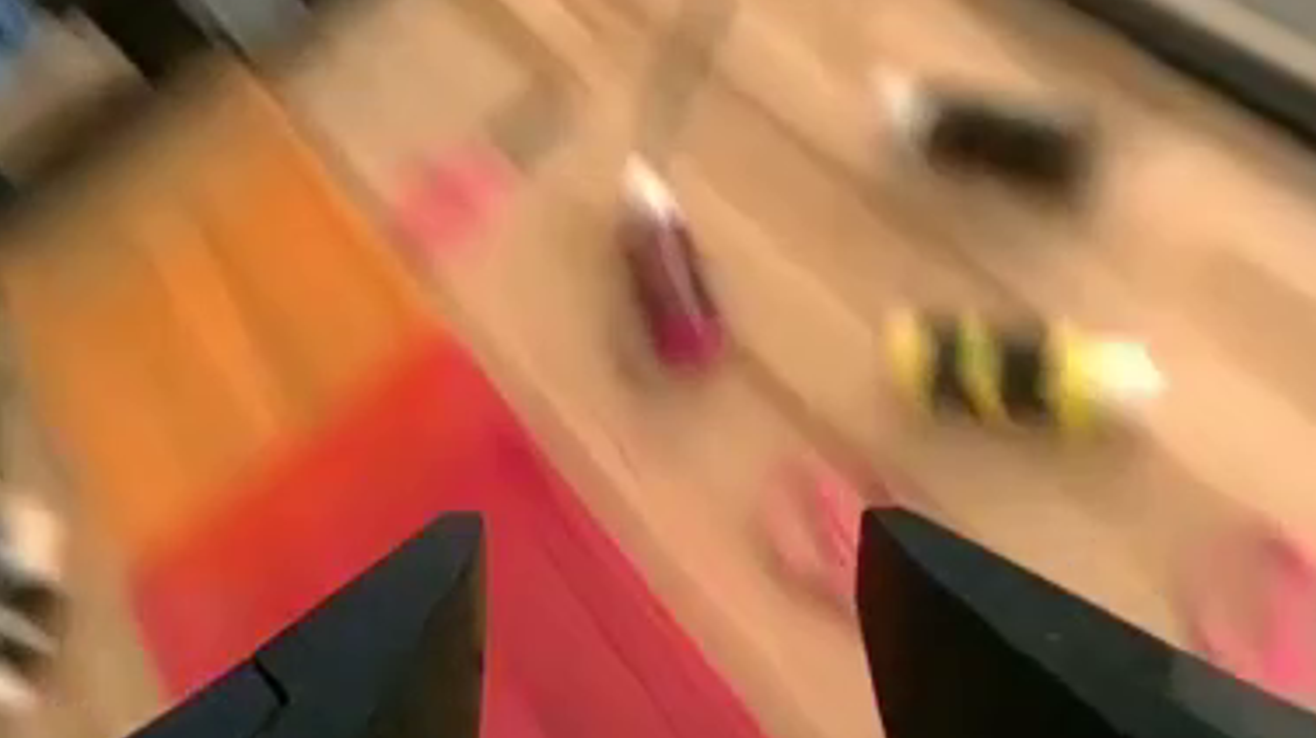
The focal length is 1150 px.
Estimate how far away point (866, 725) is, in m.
0.432
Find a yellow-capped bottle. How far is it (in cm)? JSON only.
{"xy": [1037, 372], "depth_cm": 44.2}
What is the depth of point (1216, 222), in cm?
47.8
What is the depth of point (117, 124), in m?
0.748
